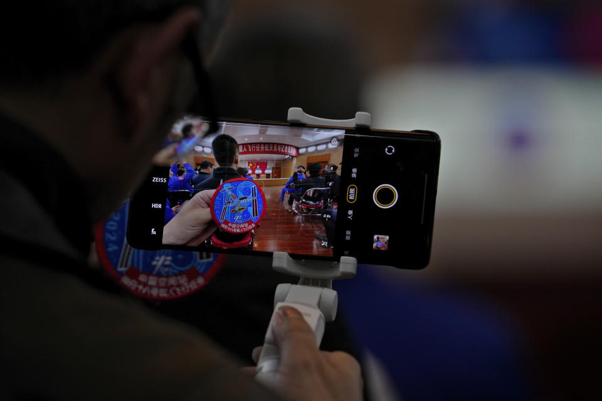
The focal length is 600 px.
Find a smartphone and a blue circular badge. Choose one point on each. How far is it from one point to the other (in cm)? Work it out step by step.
Smartphone: at (322, 217), depth ≈ 32.4 cm
Blue circular badge: at (151, 263), depth ≈ 39.4 cm
Difference across the image ≈ 11.4 cm
Depth difference = 39.4 - 32.4 = 7.0 cm
Distance = √(difference across the image² + depth difference²) = √(11.4² + 7.0²) = 13.4 cm
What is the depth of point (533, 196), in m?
0.36
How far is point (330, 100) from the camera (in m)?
0.39
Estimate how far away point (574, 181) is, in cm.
36.2
